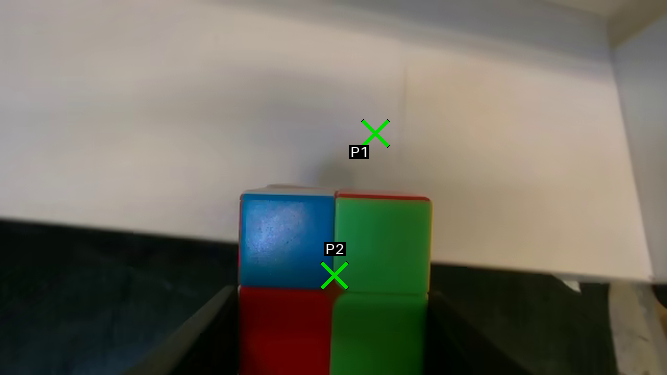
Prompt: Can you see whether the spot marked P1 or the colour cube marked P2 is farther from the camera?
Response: The spot marked P1 is the farther one.

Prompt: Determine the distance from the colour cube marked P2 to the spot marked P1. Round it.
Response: About 16 cm, straight-line.

